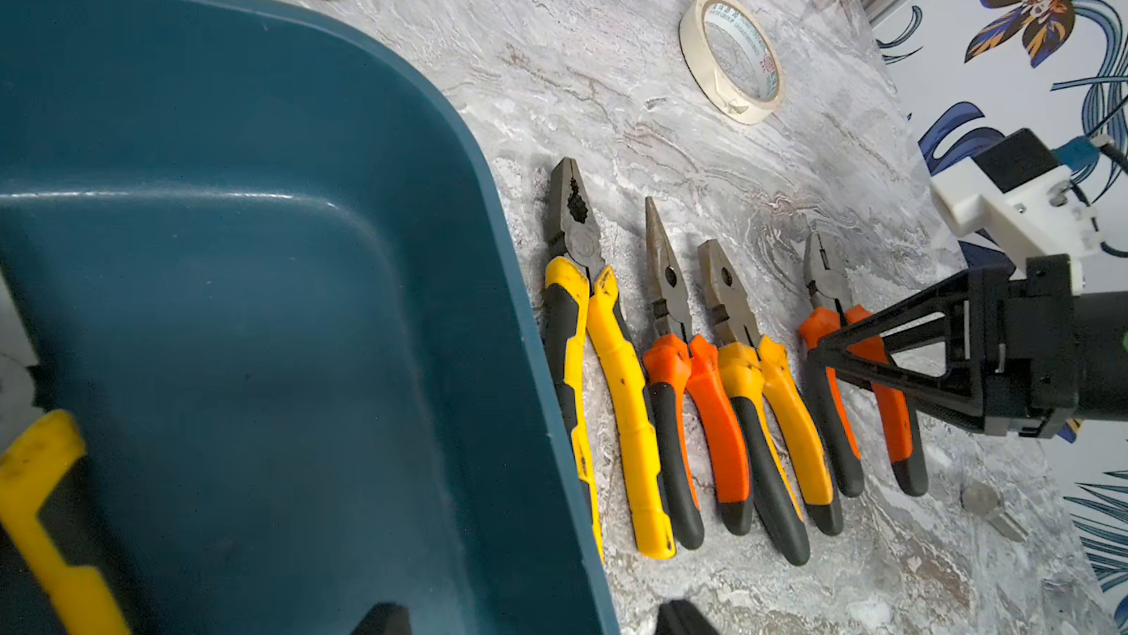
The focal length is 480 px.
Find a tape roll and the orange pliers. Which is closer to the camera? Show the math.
Tape roll: pixel (717, 10), depth ~ 36.0 cm
Orange pliers: pixel (684, 358), depth ~ 22.5 cm
Compare the depths: 22.5 < 36.0
Answer: orange pliers
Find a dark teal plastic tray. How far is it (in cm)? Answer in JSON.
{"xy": [227, 185], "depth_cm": 15.9}
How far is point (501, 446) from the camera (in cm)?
14.3
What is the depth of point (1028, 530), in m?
0.395
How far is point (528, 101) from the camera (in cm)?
25.1
